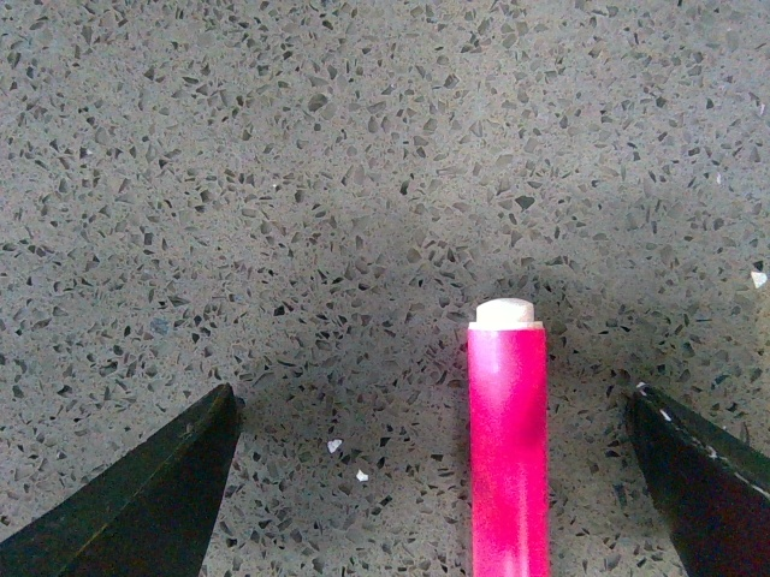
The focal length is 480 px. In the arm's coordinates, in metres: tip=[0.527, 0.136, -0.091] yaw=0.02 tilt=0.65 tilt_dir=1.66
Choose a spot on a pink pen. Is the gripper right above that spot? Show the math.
Pink pen: at (507, 341)
Spot straight below the gripper: (422, 400)
Offset right in the picture ≈ 0.015 m
Offset up in the picture ≈ 0.013 m
Picture right, in the arm's axes = (cos(yaw), sin(yaw)) = (cos(0.02), sin(0.02)) = (1.000, 0.020)
Picture up, in the arm's axes = (-sin(yaw), cos(yaw)) = (-0.020, 1.000)
Move = offset right * picture right + offset up * picture up = 0.015 * (1.000, 0.020) + 0.013 * (-0.020, 1.000) = (0.015, 0.013) m
Goal = tip + move = (0.527, 0.136) + (0.015, 0.013) = (0.542, 0.149) m
Distance to move = sqrt(0.015^2 + 0.013^2) = 0.01985 m
Lined up (within 0.02 m)? 0.01985 < 0.02, so yes
